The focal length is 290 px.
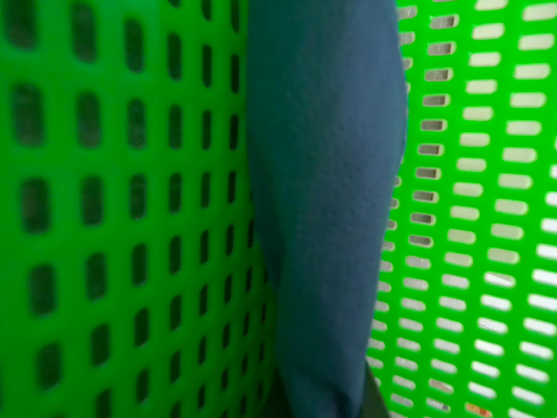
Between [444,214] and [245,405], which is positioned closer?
[245,405]

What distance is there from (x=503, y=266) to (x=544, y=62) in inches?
2.81

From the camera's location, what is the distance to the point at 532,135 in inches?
3.68

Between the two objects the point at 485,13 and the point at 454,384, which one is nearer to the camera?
the point at 485,13

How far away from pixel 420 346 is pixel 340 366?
0.09 metres

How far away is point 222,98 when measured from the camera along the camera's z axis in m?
0.07

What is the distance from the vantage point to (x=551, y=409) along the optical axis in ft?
0.33

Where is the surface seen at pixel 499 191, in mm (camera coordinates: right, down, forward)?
(87, -6, 103)

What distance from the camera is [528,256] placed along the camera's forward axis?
99mm

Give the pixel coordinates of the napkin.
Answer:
[327,165]

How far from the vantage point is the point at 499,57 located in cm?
9.7

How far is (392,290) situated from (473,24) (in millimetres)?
113

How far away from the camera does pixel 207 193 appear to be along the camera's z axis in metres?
0.08

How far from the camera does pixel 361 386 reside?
70 mm

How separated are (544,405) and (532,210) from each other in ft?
0.23

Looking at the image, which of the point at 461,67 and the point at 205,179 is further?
the point at 461,67

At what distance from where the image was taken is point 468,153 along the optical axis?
109 mm

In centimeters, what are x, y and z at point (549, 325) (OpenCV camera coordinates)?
(10.1, 4.0, 9.8)
